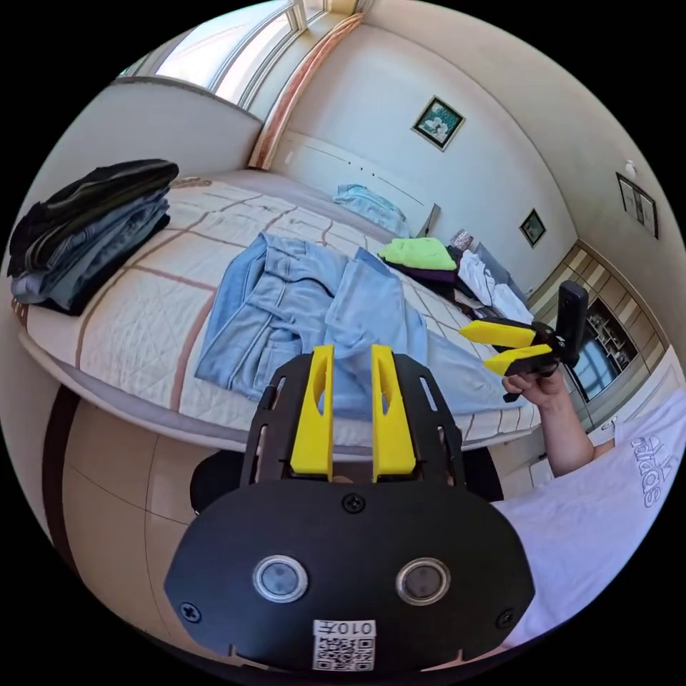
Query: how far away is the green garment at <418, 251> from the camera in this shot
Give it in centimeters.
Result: 89.9 centimeters.
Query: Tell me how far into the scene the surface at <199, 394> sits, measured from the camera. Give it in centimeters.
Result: 22.4 centimeters.
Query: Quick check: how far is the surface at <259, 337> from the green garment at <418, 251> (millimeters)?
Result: 933 millimeters.
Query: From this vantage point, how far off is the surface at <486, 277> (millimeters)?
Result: 931 millimeters.
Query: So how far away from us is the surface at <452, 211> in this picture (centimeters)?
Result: 216.0 centimeters.
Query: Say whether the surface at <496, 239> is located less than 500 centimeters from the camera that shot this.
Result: Yep.
